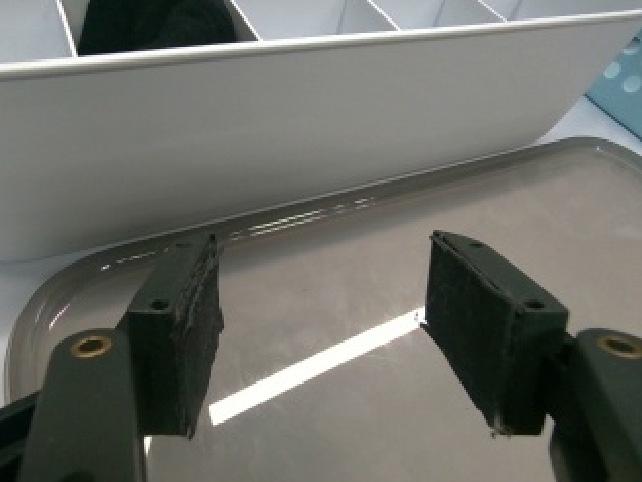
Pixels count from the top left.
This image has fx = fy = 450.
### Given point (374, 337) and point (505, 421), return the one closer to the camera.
Point (505, 421)

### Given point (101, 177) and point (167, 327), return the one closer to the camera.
Point (167, 327)

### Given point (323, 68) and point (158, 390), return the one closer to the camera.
Point (158, 390)

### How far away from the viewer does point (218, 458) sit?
12.1cm

